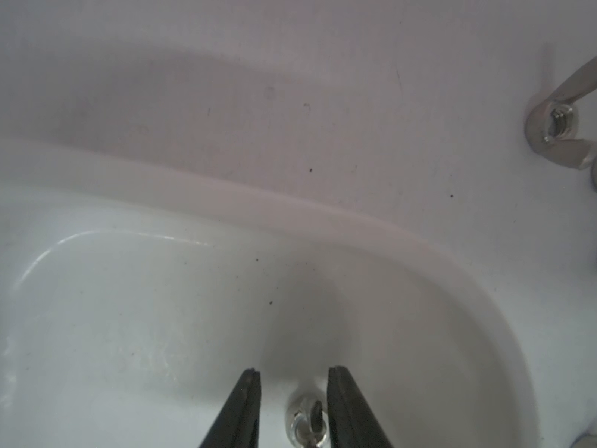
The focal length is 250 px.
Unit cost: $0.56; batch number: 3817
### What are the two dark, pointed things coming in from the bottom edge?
Gripper fingers

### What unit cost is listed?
$0.56

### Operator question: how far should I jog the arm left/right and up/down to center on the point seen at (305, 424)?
Right 10 mm, then down 24 mm.

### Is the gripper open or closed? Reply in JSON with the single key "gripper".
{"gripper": "open"}

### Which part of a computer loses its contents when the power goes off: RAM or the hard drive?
RAM

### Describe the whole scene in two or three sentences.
The camera looks down at a smooth, pale basin-like surface with a curved rim and a few small dark specks. Two dark fingers reach in from the bottom edge, near a small round shiny piece. Part of a metallic object shows at the upper right.

